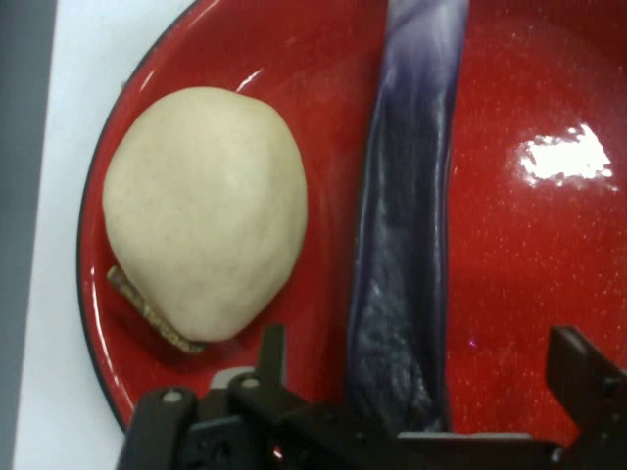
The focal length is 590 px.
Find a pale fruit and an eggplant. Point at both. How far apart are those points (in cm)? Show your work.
Pale fruit: pixel (203, 212), depth ~ 19.1 cm
Eggplant: pixel (408, 245), depth ~ 22.0 cm
Gap in the image plane ~ 7.1 cm
Depth gap = 22.0 - 19.1 = 2.9 cm
Straight-line distance = sqrt(gap in the image plane**2 + depth gap**2) = sqrt(7.1**2 + 2.9**2) = 7.7 cm
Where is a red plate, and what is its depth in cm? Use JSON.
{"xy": [539, 245], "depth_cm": 22.8}
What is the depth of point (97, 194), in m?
0.219
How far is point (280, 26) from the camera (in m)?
0.250
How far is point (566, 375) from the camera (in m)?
0.157
